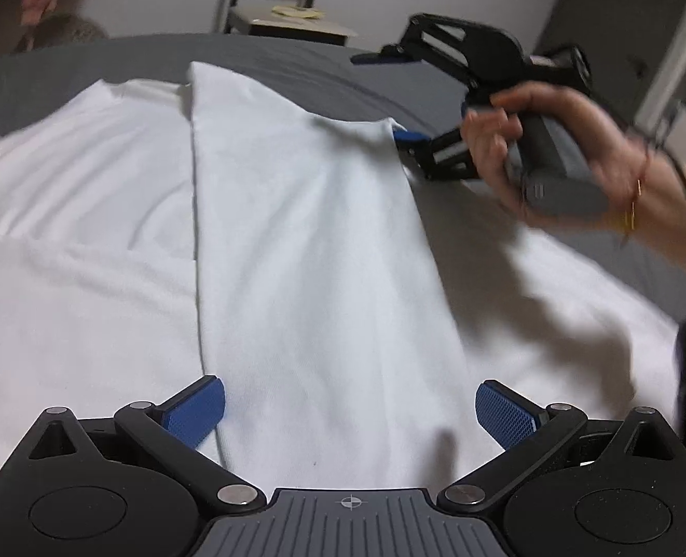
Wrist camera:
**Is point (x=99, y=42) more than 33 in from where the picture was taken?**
no

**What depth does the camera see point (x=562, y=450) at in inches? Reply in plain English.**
Estimated at 2.9 in.

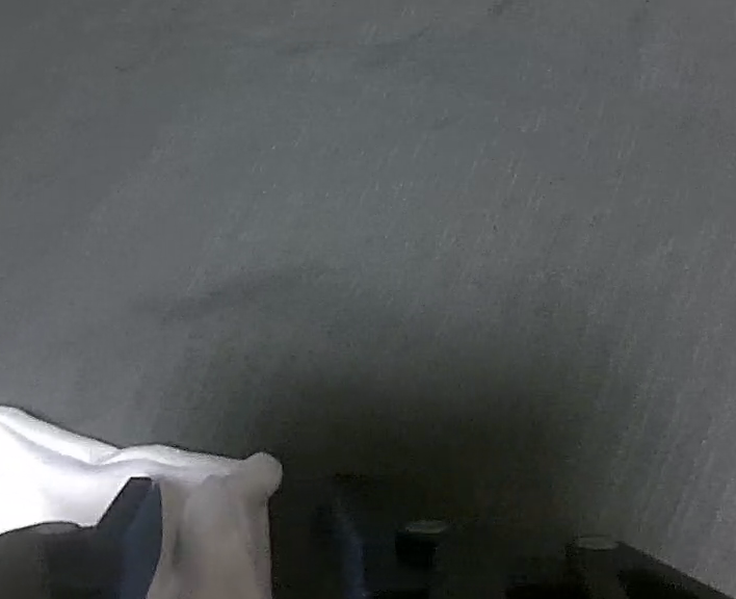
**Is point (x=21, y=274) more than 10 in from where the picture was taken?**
no

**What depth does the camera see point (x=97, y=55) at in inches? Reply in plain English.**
Estimated at 9.3 in.

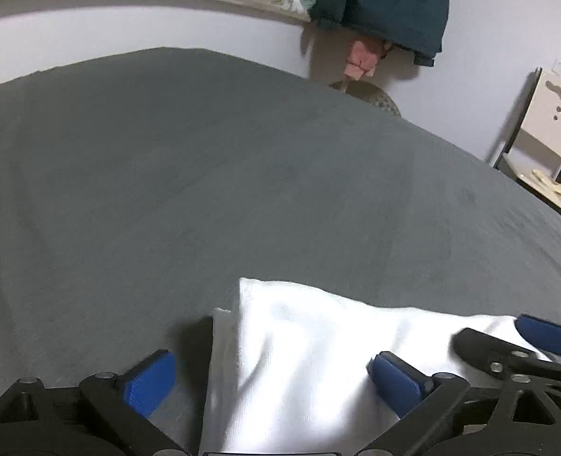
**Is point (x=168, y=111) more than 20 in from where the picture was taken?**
no

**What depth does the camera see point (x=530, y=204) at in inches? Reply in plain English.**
Estimated at 18.6 in.

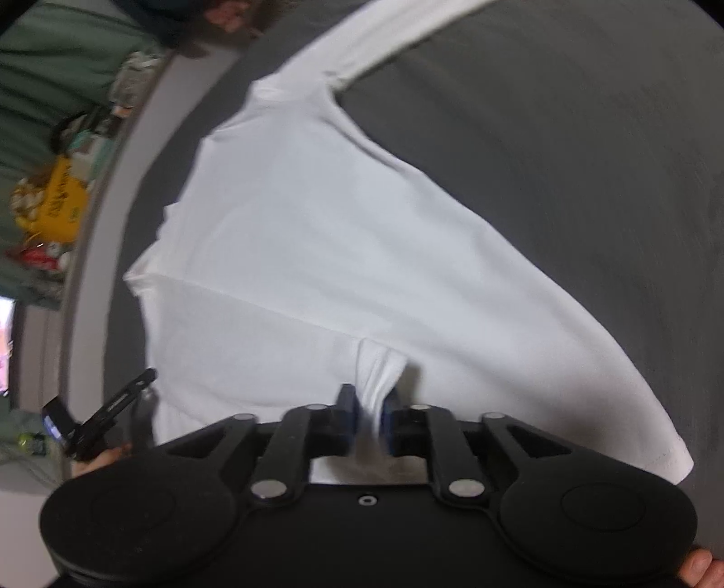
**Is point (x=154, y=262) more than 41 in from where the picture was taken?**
no

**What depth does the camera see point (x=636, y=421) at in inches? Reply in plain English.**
Estimated at 3.8 in.

